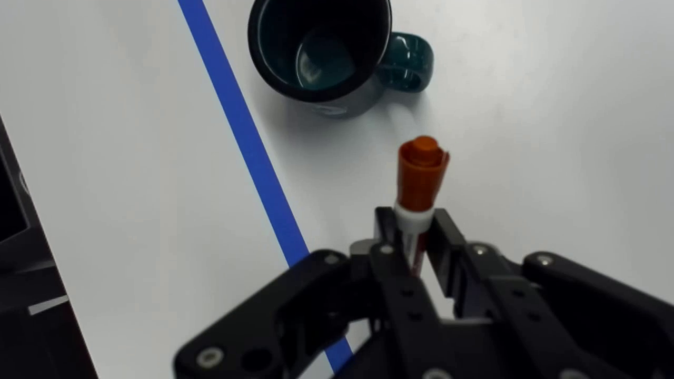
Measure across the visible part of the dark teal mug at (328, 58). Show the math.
Physical span ≈ 13.0 cm
Endpoints: (252, 58), (433, 58)
Apparent span = 433 − 252 = 181 px
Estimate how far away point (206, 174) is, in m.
0.379
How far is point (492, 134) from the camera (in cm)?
33.2
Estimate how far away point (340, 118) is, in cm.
34.9
